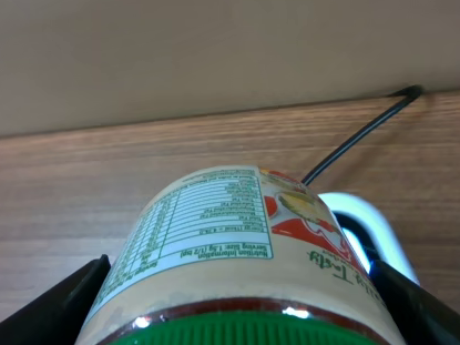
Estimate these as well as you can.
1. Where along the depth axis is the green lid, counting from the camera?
The camera is 5.6 cm from the green lid.
